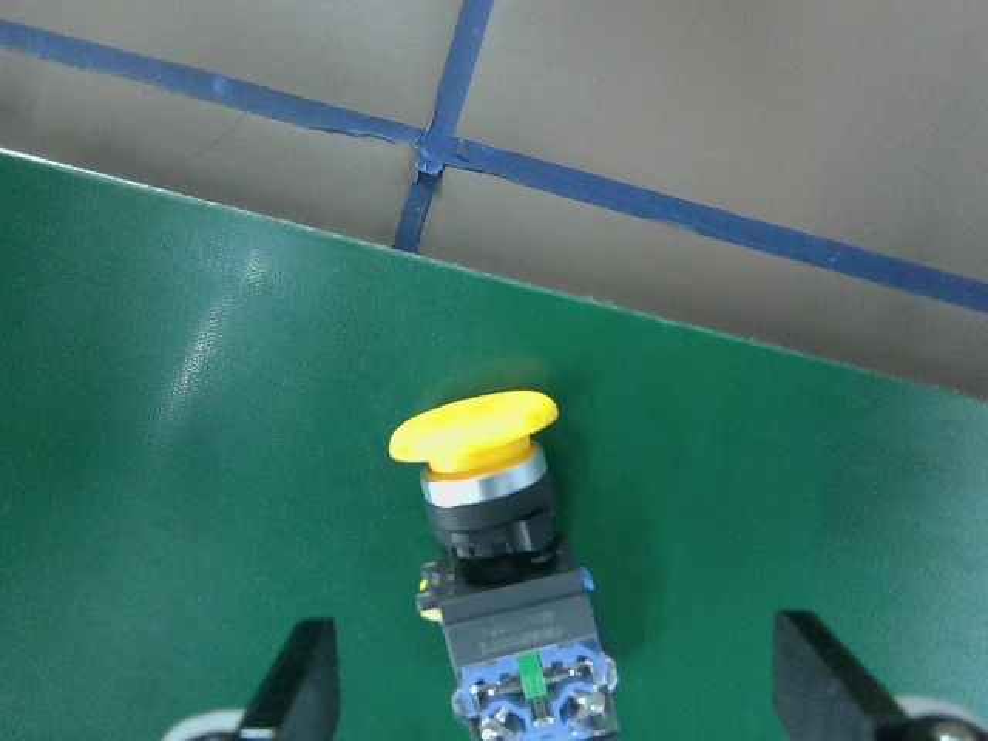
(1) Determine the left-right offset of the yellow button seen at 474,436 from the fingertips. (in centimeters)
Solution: Left by 1.7 cm
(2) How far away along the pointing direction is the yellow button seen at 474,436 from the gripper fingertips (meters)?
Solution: 0.009 m
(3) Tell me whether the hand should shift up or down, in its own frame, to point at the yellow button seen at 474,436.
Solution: Up
